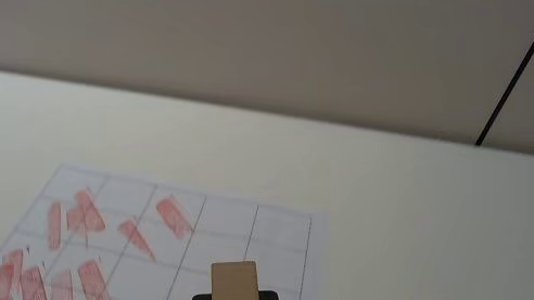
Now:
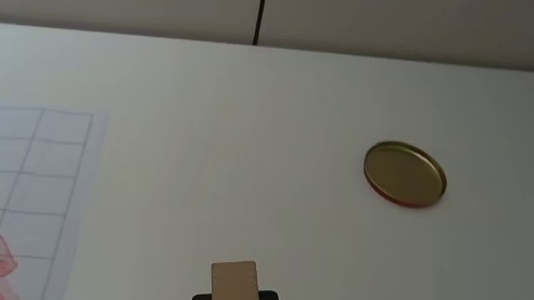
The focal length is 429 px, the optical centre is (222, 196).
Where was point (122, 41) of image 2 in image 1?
[334, 132]
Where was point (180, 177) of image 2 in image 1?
out of view
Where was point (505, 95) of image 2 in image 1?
out of view
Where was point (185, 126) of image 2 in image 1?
[418, 243]
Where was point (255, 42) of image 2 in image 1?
[479, 143]
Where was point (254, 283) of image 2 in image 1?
moved
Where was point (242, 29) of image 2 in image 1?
[466, 128]
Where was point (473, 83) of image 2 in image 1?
out of view
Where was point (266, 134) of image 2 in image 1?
[521, 267]
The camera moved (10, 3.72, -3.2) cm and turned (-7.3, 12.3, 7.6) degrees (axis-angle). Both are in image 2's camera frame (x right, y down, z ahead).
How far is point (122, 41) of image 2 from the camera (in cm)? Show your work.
Same point in image 1: (334, 132)
Lens distortion: small
Without the rotation = (334, 132) rotated by (7.3, -12.3, -7.6) degrees = (228, 69)
Disparity in x = 228 - 122 = 106 px
Pixels from centre = 228 - 222 = 6 px
Depth = (focal length * move right - pixels from centre * move ahead) / disparity = (429 * 10 - 6 * (-3.2)) / 106 = (4290 - (-19.2)) / 106 = 4309.2 / 106 = 40.7 cm
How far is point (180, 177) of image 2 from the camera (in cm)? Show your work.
Same point in image 1: out of view, so can't triangulate
Depth by eye: about 31.5 cm
